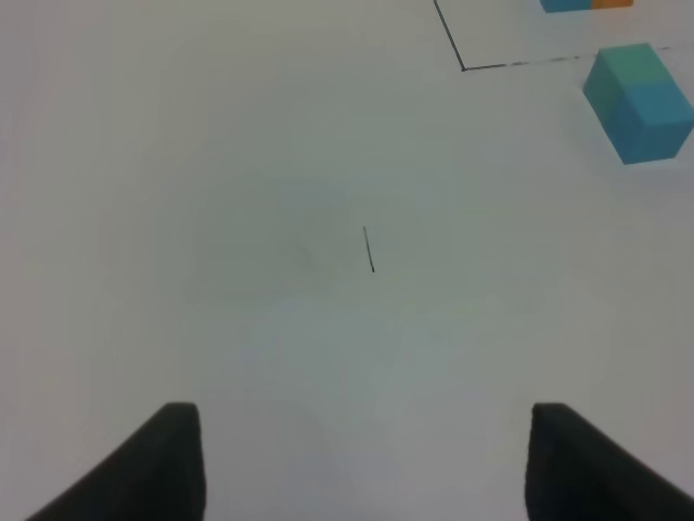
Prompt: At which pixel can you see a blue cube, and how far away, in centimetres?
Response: x=653, y=122, 42 cm

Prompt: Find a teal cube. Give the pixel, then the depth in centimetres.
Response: x=634, y=65, 44 cm

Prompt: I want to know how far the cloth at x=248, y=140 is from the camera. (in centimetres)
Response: not in the image

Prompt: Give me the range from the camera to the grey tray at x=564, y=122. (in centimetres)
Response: no grey tray in view

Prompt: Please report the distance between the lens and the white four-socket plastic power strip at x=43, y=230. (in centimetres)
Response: not in frame

